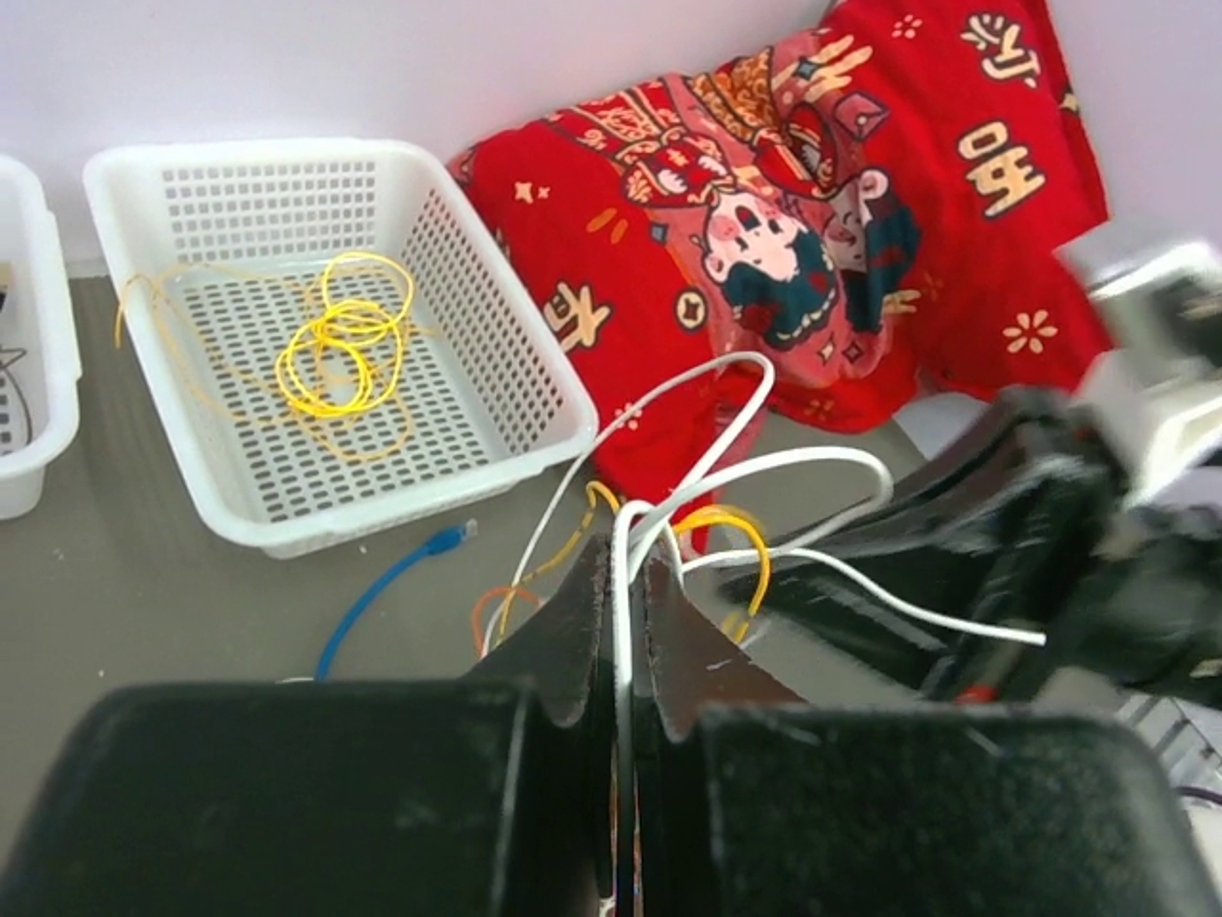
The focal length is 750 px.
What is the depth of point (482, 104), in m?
0.691
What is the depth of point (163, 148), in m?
0.548
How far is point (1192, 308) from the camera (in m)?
0.189
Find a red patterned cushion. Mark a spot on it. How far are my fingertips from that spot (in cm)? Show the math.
Where the fingertips would meet: pixel (625, 556), depth ≈ 14.9 cm
Red patterned cushion: pixel (846, 205), depth ≈ 69.3 cm
Ahead = object depth − fingertip depth = 69.3 − 14.9 = 54.4 cm
Right of the fingertips ≈ 21.0 cm
Down from the fingertips ≈ -25.6 cm
Total distance = √(ahead² + right² + down²) = √(54.4² + 21.0² + (-25.6)²) = 63.7 cm
